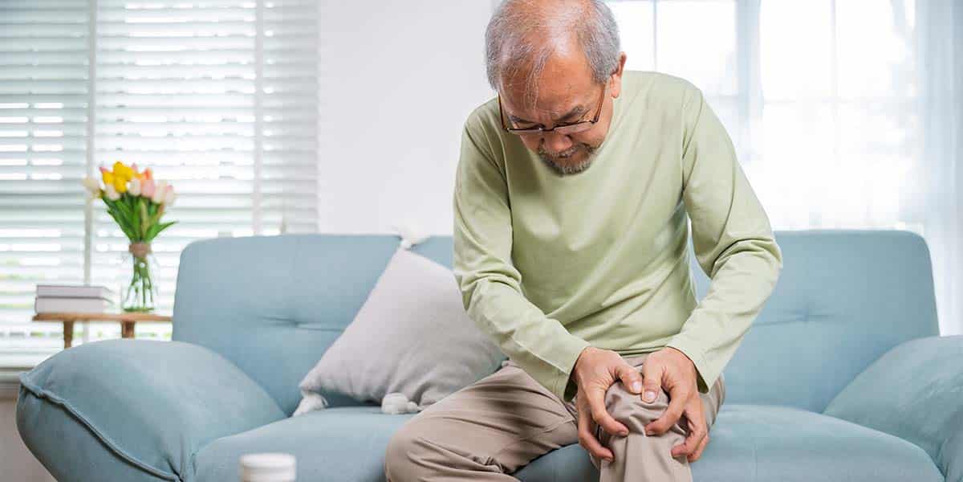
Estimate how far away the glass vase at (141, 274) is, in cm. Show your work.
Edges: (140, 243), (137, 312)
Physical size ≈ 23.6 cm
Size in pixels = sqrt((140 - 137)^2 + (312 - 243)^2) = 69 px
Focal length ≈ 910 px
Depth = focal length * physical size / size in pixels = 910 * 23.6 / 69 = 311.2 cm
